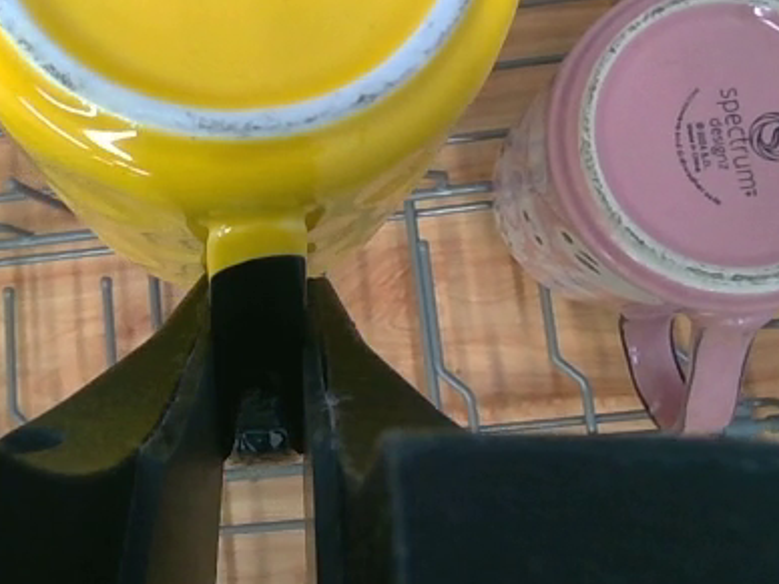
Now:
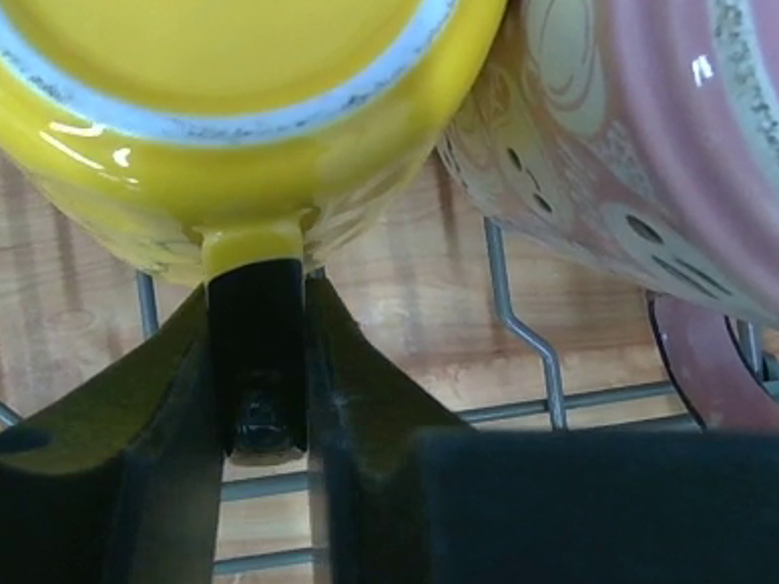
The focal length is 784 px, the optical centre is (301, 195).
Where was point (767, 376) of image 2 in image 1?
[737, 405]
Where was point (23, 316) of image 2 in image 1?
hidden
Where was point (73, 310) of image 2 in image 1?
hidden
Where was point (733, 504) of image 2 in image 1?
on the gripper
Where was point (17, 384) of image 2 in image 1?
hidden
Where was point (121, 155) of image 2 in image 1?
moved
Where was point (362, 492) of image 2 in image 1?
on the gripper
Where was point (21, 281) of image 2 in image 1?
hidden
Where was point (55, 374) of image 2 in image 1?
hidden
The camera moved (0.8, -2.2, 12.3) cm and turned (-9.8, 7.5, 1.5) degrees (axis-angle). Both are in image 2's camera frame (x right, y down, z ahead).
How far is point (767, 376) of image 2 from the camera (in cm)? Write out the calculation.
Match in image 1: (737, 405)
Lens distortion: small
Without the rotation = (737, 405) rotated by (9.8, -7.5, -1.5) degrees = (604, 249)
Disparity in x = 604 - 767 = -163 px
Pixels from centre = 604 - 301 = 303 px
Depth = (focal length * move right - pixels from centre * move ahead) / disparity = (784 * 0.8 - 303 * 12.3) / (-163) = (627.2 - 3726.9) / (-163) = -3099.7 / (-163) = 19.0 cm
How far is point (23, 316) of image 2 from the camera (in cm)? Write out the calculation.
Match in image 1: hidden, so can't triangulate
Depth ~ 22.8 cm
